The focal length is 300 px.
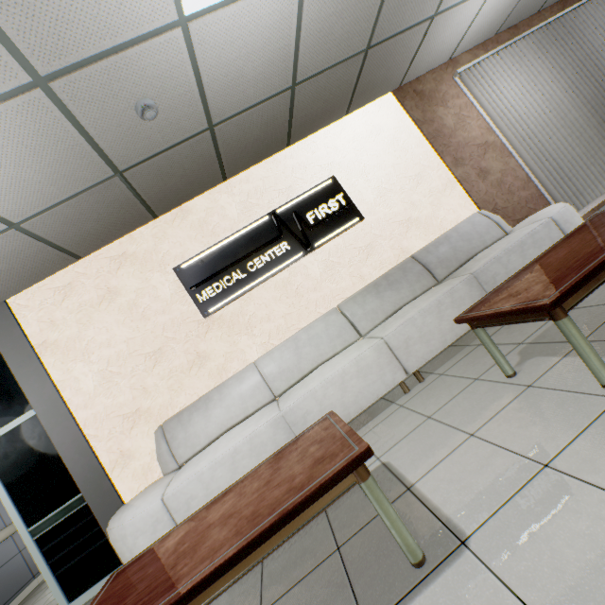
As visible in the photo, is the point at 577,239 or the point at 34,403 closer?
the point at 577,239

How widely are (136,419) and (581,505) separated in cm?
380

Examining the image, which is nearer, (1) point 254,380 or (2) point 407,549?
(2) point 407,549

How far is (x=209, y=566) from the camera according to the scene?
46.1 inches

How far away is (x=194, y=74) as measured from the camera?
2461 mm

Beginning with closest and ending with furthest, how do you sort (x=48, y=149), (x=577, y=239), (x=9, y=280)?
(x=577, y=239)
(x=48, y=149)
(x=9, y=280)

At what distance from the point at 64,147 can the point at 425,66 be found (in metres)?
4.81

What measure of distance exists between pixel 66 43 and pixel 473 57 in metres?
5.61

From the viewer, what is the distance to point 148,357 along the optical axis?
11.8ft

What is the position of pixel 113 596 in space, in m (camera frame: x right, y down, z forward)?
(-0.91, 1.42, 1.46)

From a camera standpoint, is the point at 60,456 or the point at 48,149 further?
the point at 60,456

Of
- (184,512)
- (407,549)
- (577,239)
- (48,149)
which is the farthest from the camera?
(184,512)

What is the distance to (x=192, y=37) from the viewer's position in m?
2.19

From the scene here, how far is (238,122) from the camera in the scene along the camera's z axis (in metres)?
3.21

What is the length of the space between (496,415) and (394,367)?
1140mm

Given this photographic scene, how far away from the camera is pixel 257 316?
380cm

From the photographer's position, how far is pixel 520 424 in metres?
1.65

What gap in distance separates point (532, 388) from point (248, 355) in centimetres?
278

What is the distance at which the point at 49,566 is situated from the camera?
3.21m

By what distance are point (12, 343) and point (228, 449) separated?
2857 millimetres

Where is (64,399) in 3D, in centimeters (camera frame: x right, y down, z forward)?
(-269, 110, 342)

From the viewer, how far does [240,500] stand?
1582 mm

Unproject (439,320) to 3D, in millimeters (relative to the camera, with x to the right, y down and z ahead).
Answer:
(1383, 187, 3062)
